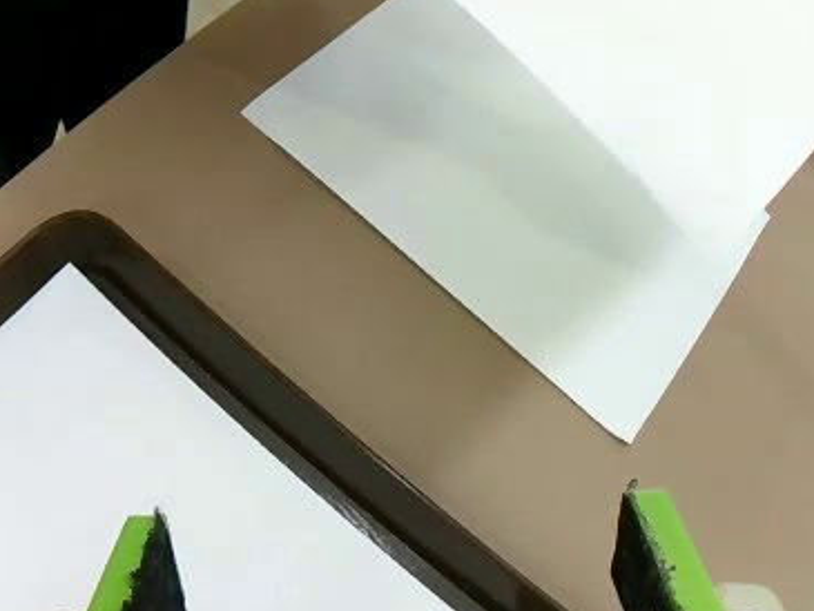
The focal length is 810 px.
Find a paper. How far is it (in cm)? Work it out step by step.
Position in the image: (415, 117)
Edge pixels: (310, 59), (699, 331)
Apparent size = sqrt((699 - 310)^2 + (331 - 59)^2) = 475 px
Actual size ≈ 29.7 cm
Depth = focal length * actual size / apparent size = 810 * 29.7 / 475 = 50.6 cm
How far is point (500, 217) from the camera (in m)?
0.47
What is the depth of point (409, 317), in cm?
43.6
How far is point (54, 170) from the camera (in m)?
0.43
